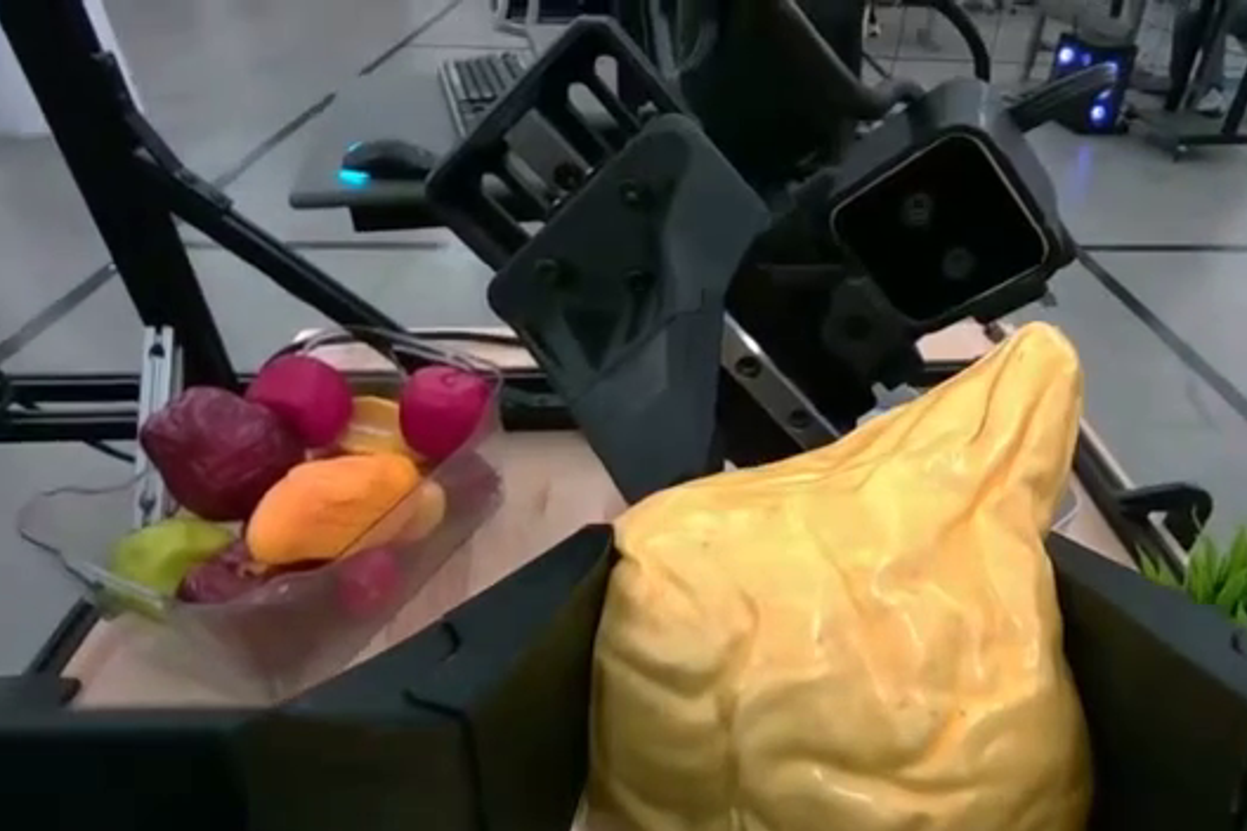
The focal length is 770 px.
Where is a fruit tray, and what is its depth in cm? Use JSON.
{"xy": [275, 558], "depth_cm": 42.1}
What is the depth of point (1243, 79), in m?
4.384
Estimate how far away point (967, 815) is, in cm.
7.0
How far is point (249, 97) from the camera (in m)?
3.708
